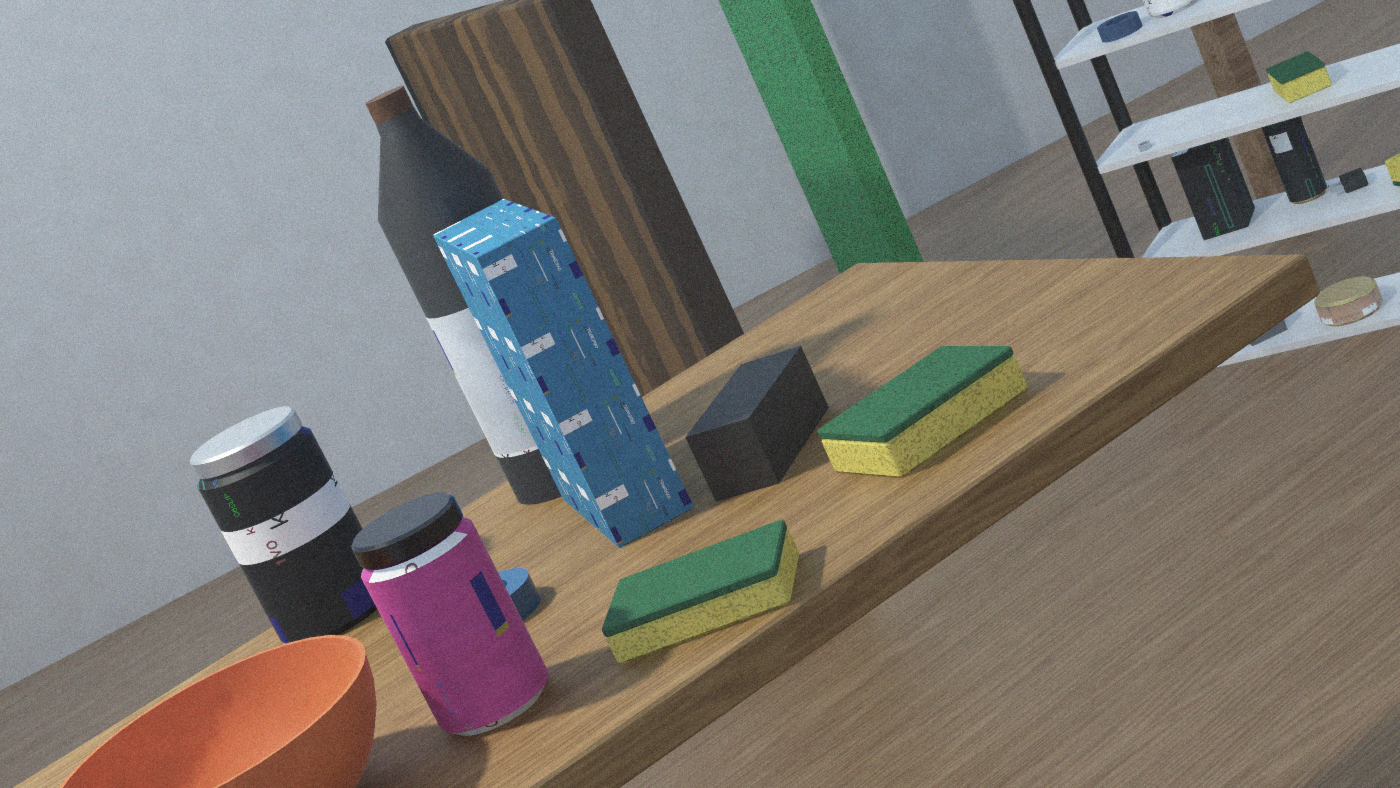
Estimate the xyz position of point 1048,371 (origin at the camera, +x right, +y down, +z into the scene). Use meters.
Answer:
(0.222, -0.014, 1.467)

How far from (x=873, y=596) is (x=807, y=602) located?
44 millimetres

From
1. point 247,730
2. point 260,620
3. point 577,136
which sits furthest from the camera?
point 260,620

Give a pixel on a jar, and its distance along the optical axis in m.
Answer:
(286, 523), 1.572 m

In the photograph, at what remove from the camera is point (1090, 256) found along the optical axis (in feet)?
12.75

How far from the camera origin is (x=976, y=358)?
57.10 inches

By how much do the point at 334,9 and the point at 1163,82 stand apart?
1.71m

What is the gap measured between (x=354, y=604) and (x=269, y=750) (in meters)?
0.24

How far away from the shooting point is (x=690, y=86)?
4500mm

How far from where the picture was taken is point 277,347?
437.0cm

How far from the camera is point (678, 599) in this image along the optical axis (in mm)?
1305

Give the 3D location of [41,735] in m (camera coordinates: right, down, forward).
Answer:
(-1.130, 0.586, 3.957)

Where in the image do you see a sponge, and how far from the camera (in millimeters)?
(922, 410), 1409 millimeters

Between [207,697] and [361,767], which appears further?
[207,697]

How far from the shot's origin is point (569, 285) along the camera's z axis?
1.47 metres

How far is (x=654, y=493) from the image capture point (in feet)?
4.96

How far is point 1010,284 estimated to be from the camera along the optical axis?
65.99 inches

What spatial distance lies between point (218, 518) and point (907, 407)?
0.49m

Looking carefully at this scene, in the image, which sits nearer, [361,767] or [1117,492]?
[361,767]
